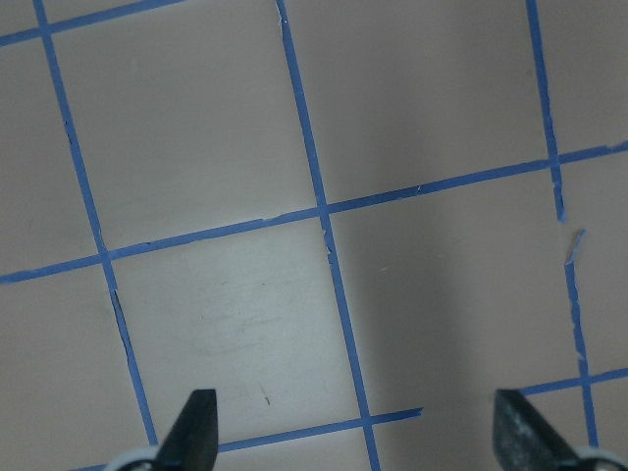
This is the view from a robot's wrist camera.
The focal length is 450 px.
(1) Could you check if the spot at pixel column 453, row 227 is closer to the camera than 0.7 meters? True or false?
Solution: True.
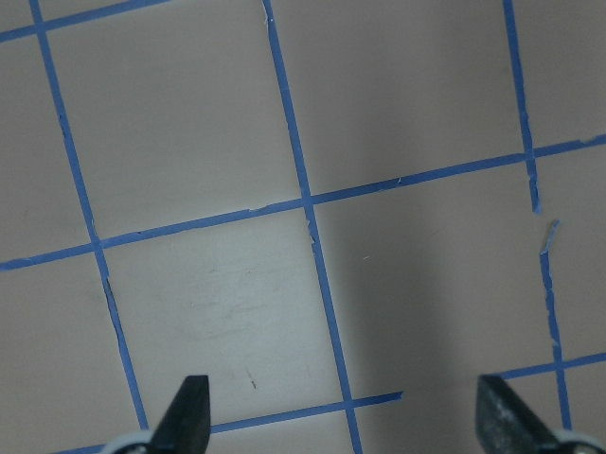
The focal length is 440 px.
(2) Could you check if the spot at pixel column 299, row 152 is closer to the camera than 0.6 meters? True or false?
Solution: True.
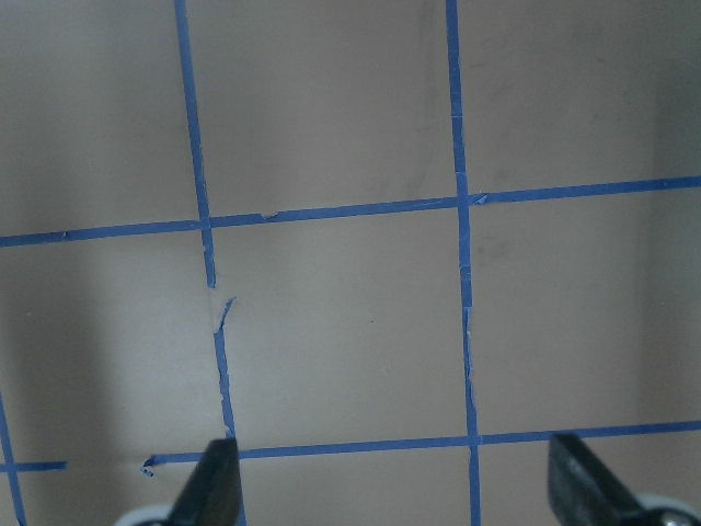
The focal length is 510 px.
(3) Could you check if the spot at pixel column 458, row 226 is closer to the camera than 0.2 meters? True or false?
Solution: False.
